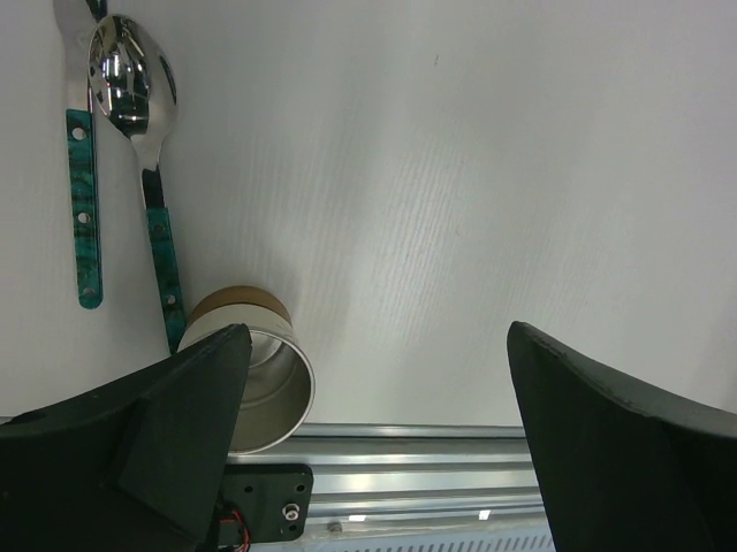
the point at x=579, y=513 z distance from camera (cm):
9.6
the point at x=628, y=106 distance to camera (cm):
33.1
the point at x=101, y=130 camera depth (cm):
24.8
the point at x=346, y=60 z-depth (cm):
27.1
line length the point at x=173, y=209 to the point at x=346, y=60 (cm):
13.9
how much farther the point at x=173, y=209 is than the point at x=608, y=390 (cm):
18.4
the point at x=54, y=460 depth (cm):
6.1
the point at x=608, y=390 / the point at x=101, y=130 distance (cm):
27.5
